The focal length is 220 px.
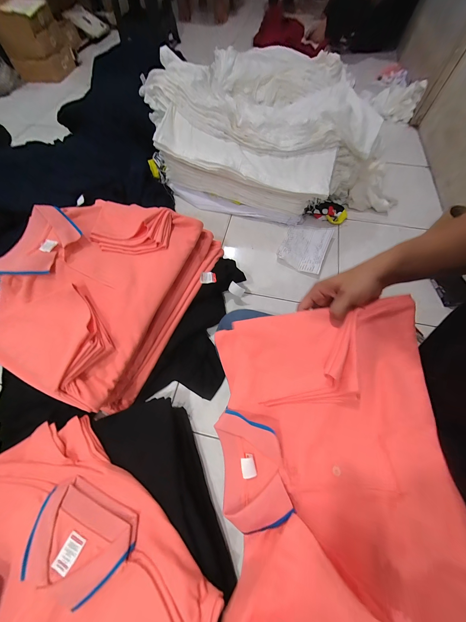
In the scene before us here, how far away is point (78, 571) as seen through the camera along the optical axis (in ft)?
1.159

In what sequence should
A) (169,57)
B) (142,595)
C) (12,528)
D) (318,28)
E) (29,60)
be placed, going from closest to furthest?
(142,595)
(12,528)
(169,57)
(29,60)
(318,28)

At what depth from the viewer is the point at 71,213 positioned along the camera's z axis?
0.536 m

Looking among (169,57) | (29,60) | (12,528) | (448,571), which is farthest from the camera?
(29,60)

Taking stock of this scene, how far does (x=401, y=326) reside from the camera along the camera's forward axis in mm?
328

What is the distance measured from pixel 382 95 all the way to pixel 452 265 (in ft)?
5.849

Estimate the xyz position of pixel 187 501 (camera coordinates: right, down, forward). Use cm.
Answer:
(-8.9, 37.0, 42.5)

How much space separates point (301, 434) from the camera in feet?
1.177

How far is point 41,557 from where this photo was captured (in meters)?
0.362

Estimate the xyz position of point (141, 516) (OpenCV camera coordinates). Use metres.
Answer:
(-0.166, 0.371, 0.395)

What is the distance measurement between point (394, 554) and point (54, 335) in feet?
2.071

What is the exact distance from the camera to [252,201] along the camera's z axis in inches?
30.78

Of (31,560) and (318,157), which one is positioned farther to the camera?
(318,157)

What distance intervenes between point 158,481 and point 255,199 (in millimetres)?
834

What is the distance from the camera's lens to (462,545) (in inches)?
9.17

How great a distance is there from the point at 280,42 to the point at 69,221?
185.2 centimetres

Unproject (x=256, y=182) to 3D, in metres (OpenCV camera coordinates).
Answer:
(0.076, -0.405, 0.693)

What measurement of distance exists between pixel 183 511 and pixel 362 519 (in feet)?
1.025

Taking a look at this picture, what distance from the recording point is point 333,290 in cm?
32.7

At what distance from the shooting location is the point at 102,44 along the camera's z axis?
1.492 m

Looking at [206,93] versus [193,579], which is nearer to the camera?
[193,579]

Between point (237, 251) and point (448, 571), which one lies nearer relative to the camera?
point (448, 571)

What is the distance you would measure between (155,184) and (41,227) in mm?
447
